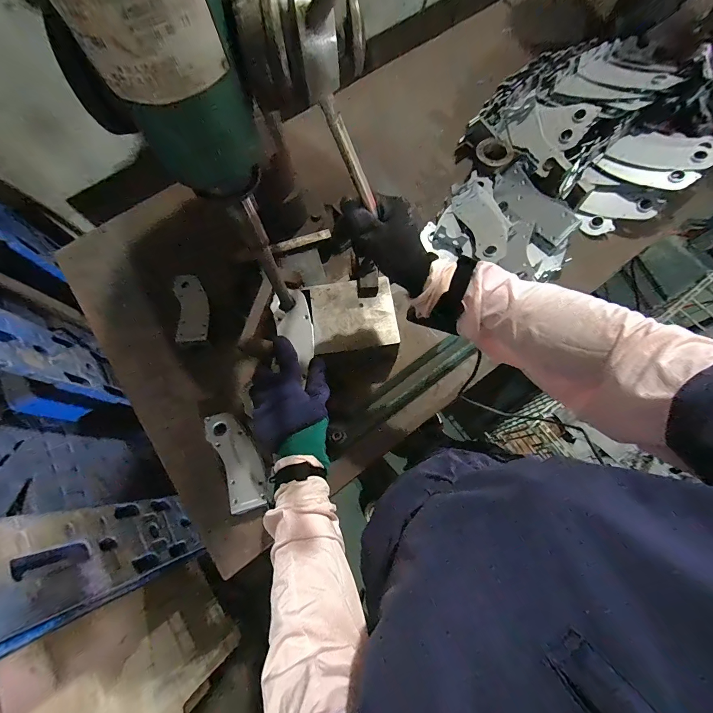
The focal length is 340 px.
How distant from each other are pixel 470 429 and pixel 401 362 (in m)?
0.855

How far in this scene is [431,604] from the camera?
235 millimetres

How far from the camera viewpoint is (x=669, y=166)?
653 millimetres

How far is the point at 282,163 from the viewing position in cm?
51.6

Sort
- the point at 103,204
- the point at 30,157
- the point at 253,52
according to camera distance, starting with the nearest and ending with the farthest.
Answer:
1. the point at 253,52
2. the point at 30,157
3. the point at 103,204

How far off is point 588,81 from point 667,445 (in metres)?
0.821

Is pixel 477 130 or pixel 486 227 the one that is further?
pixel 477 130

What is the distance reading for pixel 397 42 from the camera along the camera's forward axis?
1257mm

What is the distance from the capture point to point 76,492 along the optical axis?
751mm

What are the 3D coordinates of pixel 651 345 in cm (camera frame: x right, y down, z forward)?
(24.2, -0.9, 27.9)

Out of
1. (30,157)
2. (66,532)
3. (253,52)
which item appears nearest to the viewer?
(253,52)

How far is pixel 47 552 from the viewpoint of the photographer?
0.485 metres

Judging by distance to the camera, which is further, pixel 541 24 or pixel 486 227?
pixel 541 24

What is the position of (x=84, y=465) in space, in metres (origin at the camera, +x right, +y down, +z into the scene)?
(-0.639, 0.256, 0.801)

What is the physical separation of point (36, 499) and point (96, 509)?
0.173 metres

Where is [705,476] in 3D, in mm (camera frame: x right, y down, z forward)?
(249, 86, 243)

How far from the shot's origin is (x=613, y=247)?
72.6 cm

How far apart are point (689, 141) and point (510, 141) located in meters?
0.322

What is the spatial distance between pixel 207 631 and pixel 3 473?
65.9 centimetres

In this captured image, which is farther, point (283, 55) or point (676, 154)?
point (676, 154)

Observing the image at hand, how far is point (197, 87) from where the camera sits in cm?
20.7

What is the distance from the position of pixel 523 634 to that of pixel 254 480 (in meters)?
0.454

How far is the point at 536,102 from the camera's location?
2.396ft
